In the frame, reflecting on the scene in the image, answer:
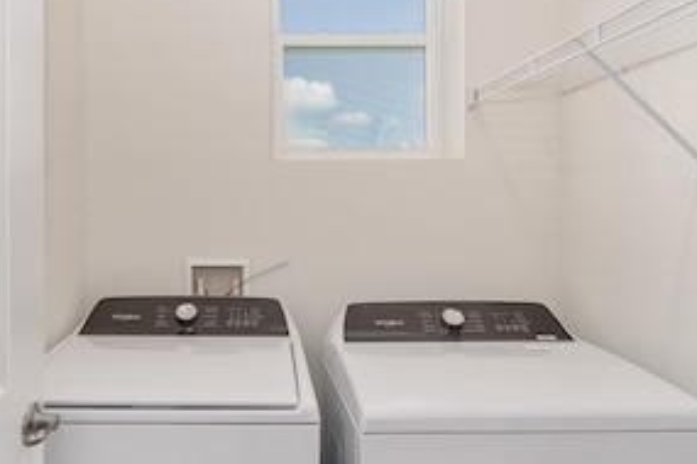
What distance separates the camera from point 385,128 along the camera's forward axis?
85.8 inches

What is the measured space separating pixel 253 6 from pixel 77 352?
1215mm

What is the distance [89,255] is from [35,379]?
0.88 metres

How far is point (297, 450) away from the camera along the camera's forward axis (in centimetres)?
121

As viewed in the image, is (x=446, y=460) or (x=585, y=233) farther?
(x=585, y=233)

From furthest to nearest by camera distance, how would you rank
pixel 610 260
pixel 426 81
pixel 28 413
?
pixel 426 81
pixel 610 260
pixel 28 413

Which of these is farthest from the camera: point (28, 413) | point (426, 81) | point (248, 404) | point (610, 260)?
point (426, 81)

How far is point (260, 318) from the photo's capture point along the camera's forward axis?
1.75m

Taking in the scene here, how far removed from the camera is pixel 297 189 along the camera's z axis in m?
1.95

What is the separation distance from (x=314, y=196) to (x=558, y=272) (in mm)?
853

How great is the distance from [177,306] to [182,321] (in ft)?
0.26

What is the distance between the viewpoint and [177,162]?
1.89 m

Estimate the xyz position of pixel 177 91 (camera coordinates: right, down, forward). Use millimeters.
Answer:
(-581, -468, 1883)

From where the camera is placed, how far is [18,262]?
3.16 feet

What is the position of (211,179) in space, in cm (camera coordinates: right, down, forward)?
(-47, -18, 191)

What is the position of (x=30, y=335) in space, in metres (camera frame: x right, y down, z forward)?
(-0.59, 0.19, 1.03)

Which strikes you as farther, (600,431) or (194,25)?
(194,25)

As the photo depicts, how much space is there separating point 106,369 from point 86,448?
0.23 m

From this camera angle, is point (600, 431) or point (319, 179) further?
point (319, 179)

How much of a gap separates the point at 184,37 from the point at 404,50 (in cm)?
81

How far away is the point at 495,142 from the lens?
2.06 m

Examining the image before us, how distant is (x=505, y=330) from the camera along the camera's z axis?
1.81 m

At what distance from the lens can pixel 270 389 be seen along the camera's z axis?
1.27 metres
